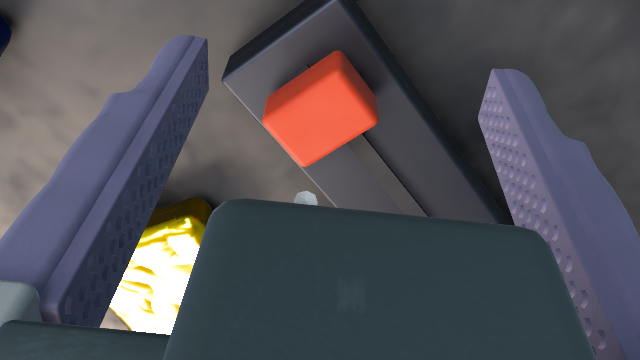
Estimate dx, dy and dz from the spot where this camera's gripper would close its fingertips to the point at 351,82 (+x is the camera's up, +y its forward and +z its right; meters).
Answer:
(0.006, 0.041, 0.004)

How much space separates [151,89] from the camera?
0.430 ft

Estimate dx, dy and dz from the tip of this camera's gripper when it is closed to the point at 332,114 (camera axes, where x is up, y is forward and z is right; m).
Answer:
(-0.005, 0.047, -0.003)

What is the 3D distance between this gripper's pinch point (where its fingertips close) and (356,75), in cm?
5.4

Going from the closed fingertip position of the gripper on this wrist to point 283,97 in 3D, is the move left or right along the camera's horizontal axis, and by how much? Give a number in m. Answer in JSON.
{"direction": "left", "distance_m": 0.022}

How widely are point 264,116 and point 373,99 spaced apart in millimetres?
44

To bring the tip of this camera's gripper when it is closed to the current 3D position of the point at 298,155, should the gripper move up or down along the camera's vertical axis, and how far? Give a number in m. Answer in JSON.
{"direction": "down", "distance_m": 0.020}

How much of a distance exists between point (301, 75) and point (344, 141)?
0.031 metres

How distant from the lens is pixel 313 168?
10.03 inches

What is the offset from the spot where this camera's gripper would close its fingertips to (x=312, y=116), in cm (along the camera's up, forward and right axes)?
(-0.6, 4.7, -1.1)

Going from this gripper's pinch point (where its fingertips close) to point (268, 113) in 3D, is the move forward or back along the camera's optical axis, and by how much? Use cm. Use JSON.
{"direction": "forward", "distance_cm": 5.0}

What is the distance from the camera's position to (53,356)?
6.1 centimetres

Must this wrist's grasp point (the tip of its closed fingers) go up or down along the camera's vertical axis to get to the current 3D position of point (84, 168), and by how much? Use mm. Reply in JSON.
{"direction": "down", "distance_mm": 28}

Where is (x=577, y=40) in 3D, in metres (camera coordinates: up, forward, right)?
(0.060, 0.244, 0.111)

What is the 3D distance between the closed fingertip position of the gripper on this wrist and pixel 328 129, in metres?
0.052

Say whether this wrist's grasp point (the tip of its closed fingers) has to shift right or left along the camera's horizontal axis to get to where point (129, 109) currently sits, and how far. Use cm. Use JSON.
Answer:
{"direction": "left", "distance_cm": 4.9}

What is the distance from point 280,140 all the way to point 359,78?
39 millimetres

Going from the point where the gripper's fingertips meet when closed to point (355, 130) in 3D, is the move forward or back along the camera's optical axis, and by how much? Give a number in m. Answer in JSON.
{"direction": "forward", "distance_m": 0.051}

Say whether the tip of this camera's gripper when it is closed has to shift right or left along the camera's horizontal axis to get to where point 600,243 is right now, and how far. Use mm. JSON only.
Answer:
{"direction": "right", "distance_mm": 42}

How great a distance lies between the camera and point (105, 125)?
117mm
